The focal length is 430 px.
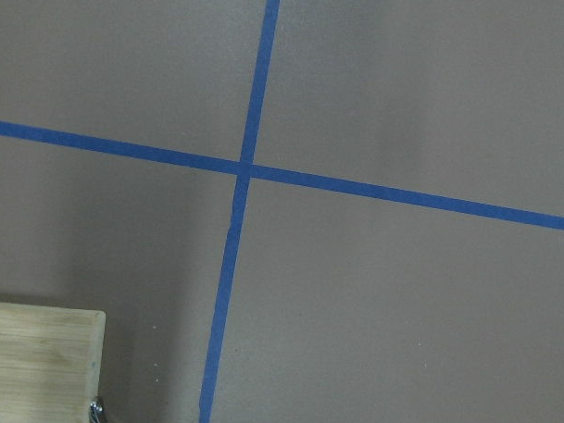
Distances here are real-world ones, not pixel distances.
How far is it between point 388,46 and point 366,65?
2.4 centimetres

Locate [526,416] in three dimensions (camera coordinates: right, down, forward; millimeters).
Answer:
(202, 170, 349)

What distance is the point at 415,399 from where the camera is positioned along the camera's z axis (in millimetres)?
341

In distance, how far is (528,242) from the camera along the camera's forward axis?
1.145ft

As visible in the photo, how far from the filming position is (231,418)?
32.9 cm

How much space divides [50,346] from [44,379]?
24mm

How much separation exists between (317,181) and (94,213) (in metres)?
0.170

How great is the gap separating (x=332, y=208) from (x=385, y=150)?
0.063 meters

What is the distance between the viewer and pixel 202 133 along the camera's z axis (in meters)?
0.327

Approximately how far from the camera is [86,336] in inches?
12.00

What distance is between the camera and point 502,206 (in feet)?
1.138

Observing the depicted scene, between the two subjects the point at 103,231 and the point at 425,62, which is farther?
the point at 425,62

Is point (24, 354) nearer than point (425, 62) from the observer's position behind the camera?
Yes

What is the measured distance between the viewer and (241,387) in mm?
329

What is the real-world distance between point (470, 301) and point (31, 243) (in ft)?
1.122

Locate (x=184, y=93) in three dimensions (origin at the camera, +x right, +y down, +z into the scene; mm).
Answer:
(-74, -90, 326)

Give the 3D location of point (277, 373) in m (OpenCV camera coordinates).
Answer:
(-0.004, 0.126, 0.332)

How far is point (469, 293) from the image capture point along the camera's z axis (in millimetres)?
345

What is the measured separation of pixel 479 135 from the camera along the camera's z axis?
34.5 cm

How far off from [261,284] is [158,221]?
0.092m
